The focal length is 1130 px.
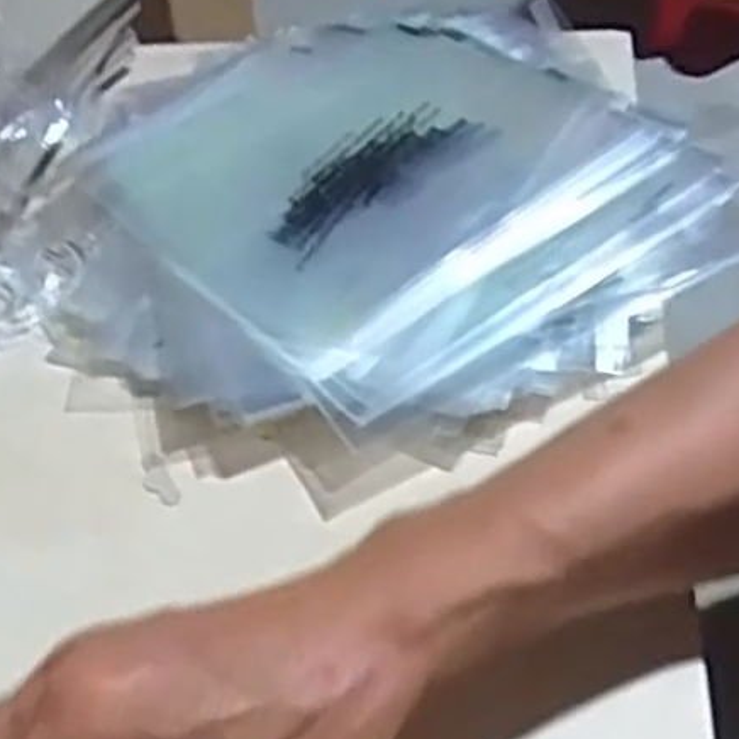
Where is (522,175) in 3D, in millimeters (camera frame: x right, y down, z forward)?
(67, -85, 499)

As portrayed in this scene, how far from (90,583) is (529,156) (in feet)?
0.855

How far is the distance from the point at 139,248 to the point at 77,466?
10.6 centimetres

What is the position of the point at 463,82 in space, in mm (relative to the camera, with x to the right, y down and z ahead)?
(46, -140, 560)

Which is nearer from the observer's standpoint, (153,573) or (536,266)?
(153,573)

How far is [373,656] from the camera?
29.0cm

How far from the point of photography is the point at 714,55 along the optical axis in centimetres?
194.9

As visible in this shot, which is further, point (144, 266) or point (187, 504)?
point (144, 266)

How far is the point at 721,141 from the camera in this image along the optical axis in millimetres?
1855

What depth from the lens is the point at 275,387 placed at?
43.8 cm

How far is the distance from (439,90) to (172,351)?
0.194m

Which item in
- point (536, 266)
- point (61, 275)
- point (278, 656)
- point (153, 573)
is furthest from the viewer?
point (61, 275)

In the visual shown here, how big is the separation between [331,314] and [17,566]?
0.153 meters

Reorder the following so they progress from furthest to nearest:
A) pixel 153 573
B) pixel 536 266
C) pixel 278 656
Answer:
1. pixel 536 266
2. pixel 153 573
3. pixel 278 656

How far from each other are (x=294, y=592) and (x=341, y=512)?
0.116 metres

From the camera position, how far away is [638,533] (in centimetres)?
32.0

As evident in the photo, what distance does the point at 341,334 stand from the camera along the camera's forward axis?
447 millimetres

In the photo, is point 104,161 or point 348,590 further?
point 104,161

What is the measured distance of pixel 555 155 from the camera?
50.2cm

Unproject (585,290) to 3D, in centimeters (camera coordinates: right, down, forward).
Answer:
(8.7, -3.1, 45.4)

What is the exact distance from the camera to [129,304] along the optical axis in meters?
0.490

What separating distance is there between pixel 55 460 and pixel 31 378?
0.047 meters

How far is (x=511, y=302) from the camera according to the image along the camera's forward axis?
453mm
